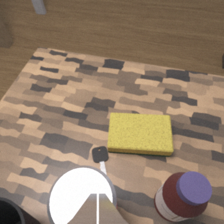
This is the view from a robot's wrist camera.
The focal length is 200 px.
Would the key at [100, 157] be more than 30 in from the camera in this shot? No
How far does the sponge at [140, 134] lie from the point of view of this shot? 32.0 cm
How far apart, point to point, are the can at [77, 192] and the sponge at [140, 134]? 16.3 cm
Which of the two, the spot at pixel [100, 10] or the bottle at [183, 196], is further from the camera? The spot at pixel [100, 10]
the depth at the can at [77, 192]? 18.2 cm
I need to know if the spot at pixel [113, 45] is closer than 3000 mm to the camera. Yes
